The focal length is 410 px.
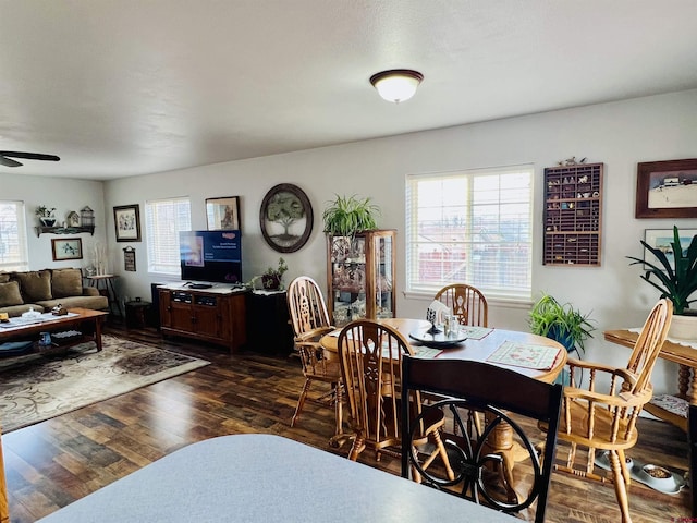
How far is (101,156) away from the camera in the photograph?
5.01m

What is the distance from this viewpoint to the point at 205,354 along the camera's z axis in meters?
5.01

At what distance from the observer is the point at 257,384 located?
396 centimetres

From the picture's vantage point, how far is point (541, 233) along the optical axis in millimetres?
3514

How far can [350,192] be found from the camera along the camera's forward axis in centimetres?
455

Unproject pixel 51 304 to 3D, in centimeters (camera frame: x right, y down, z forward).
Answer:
(-423, 61, 580)

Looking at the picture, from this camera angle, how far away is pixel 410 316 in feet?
14.0

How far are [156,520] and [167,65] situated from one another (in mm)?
2361

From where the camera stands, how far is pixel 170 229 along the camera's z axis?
21.4 ft

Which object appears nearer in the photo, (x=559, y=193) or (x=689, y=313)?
(x=689, y=313)

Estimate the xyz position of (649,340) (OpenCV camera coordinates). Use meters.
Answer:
(1.52, 0.40, 2.05)

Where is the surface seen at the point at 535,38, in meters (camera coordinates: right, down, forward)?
(0.95, -1.14, 2.08)

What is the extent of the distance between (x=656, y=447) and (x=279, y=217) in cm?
422

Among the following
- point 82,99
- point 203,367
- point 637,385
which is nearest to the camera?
point 637,385

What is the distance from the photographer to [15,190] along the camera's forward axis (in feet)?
20.3

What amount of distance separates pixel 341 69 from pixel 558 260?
2.37m

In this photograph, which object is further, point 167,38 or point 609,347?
point 609,347

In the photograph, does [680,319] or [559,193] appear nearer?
[680,319]

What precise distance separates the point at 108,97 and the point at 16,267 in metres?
5.01

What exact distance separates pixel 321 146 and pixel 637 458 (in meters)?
3.95

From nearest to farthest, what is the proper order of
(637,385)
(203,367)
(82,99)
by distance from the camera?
(637,385) → (82,99) → (203,367)

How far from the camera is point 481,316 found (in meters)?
3.85

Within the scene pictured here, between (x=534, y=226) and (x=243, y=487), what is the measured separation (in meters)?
3.35
